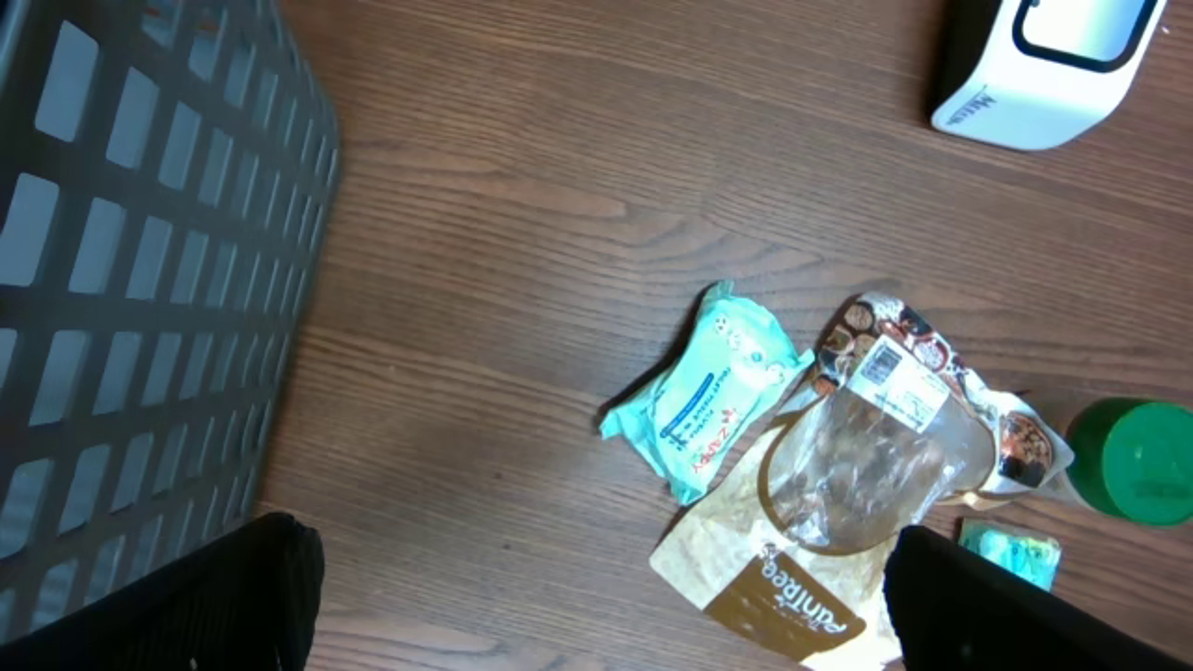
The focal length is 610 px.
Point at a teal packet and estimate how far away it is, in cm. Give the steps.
Position in the image: (685, 416)
Edge pixels: (649, 461), (770, 314)
Span in pixels = √((770 − 649)² + (461 − 314)²) = 190 px
Actual span ≈ 11.5 cm
Depth = focal length × actual span / span in pixels = 610 × 11.5 / 190 = 36.9 cm
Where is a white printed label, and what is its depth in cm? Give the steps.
Position in the image: (891, 381)
Edge pixels: (865, 360), (936, 413)
Span in pixels = √((936 − 865)² + (413 − 360)²) = 89 px
Actual span ≈ 4.8 cm
Depth = focal length × actual span / span in pixels = 610 × 4.8 / 89 = 32.9 cm
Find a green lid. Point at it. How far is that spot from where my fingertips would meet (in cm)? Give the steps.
Where the fingertips would meet: at (592, 551), depth ≈ 9.5 cm
Green lid: at (1132, 481), depth ≈ 31.4 cm
Ahead = object depth − fingertip depth = 31.4 − 9.5 = 21.9 cm
Right of the fingertips ≈ 28.0 cm
Down from the fingertips ≈ 4.2 cm
Distance = √(ahead² + right² + down²) = √(21.9² + 28.0² + 4.2²) = 35.8 cm
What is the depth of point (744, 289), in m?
0.390
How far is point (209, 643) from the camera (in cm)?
7.3
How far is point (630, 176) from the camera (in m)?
0.387
